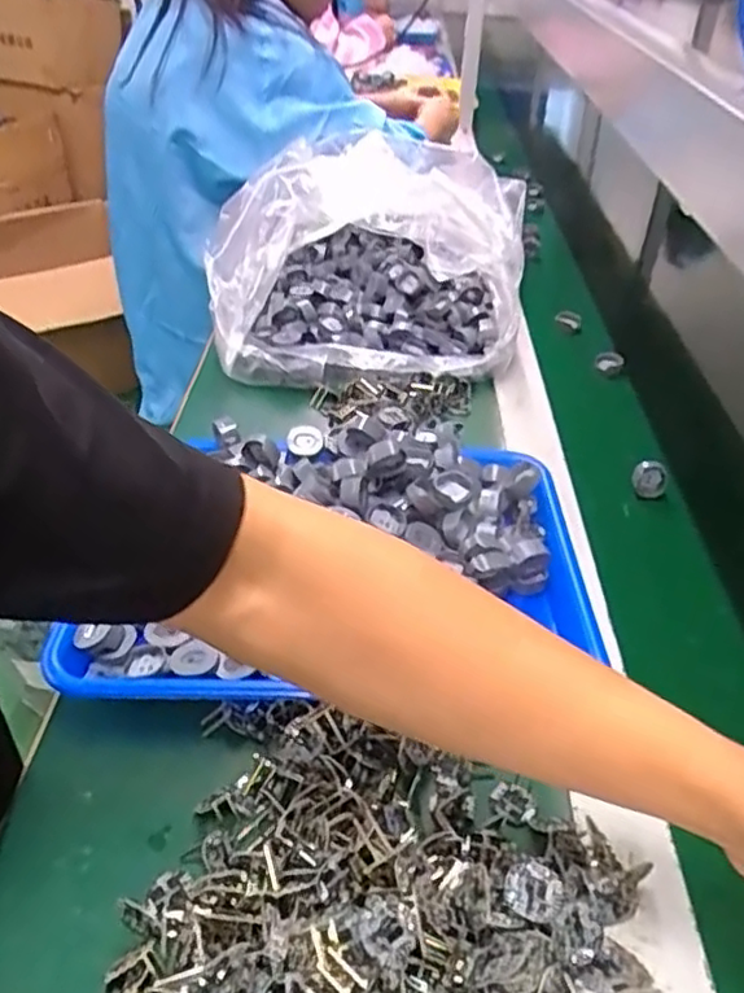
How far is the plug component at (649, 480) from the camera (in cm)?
65.3
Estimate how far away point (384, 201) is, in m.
0.77
